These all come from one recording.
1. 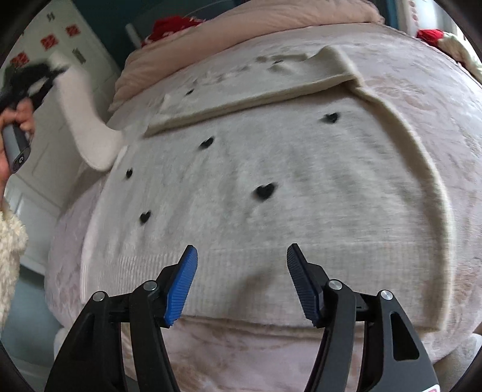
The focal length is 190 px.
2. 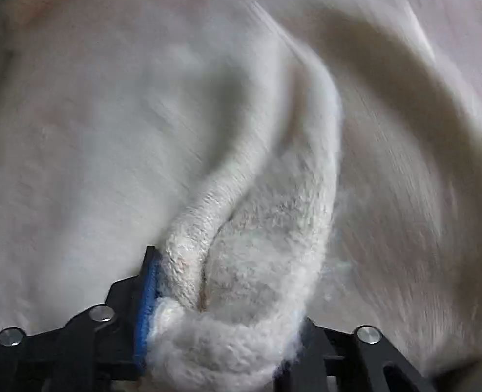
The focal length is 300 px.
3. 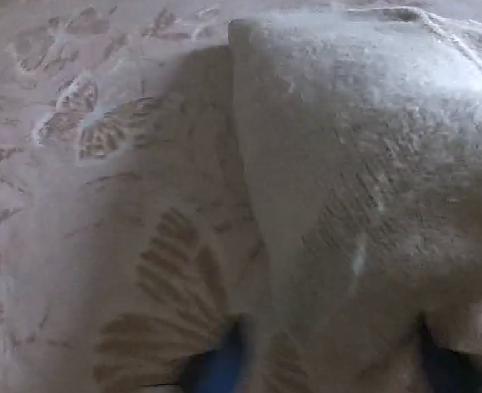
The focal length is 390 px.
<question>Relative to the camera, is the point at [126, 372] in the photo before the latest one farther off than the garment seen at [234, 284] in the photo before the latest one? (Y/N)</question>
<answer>N.</answer>
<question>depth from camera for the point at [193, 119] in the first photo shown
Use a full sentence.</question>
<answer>Along the camera's viewing axis, the point at [193, 119] in the first photo shown is 28 centimeters out.</answer>
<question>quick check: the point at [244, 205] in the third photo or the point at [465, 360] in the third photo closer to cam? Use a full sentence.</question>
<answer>Of the point at [244, 205] in the third photo and the point at [465, 360] in the third photo, the shallower in depth is the point at [465, 360] in the third photo.</answer>
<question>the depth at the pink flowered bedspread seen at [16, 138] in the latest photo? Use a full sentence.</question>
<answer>The picture puts the pink flowered bedspread seen at [16, 138] in the latest photo at a depth of 26 centimeters.</answer>
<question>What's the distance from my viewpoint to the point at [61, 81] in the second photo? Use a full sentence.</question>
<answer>Along the camera's viewing axis, the point at [61, 81] in the second photo is 44 centimeters out.</answer>
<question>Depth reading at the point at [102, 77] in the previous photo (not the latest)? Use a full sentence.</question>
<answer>By my estimate, the point at [102, 77] in the previous photo (not the latest) is 35 centimeters from the camera.</answer>
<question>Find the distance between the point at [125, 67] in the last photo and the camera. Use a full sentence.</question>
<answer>The point at [125, 67] in the last photo appears at a camera distance of 29 centimeters.</answer>
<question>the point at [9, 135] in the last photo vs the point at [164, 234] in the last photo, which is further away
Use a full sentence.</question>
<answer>Ranking the point at [9, 135] in the last photo and the point at [164, 234] in the last photo by depth, the farther comes out as the point at [9, 135] in the last photo.</answer>
